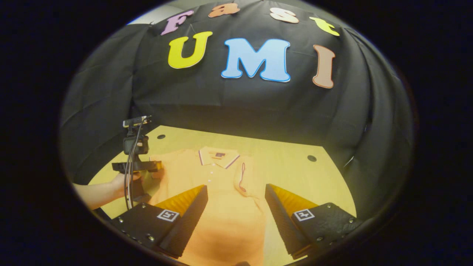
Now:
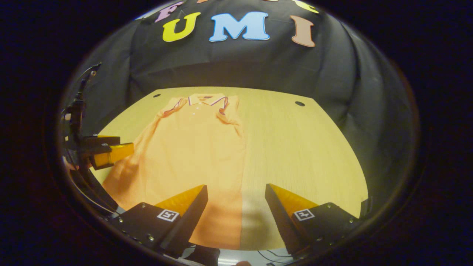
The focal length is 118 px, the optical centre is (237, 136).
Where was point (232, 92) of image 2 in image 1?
[245, 146]
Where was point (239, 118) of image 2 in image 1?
[258, 189]
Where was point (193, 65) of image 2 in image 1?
[202, 105]
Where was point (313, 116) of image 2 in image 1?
[324, 174]
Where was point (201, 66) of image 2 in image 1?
[211, 108]
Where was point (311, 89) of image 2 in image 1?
[323, 137]
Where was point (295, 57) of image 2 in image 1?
[312, 104]
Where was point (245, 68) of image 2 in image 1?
[259, 117]
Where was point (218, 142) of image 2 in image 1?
[241, 220]
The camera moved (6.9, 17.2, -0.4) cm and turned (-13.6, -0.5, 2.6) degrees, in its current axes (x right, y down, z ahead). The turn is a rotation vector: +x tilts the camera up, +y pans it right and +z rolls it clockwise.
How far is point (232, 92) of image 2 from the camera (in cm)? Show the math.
Match in image 1: (245, 146)
Lens distortion: too large to triangulate
Estimated depth ≈ 58.4 cm
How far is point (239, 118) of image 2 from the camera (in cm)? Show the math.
Match in image 1: (258, 189)
Lens distortion: too large to triangulate
Estimated depth ≈ 37.8 cm
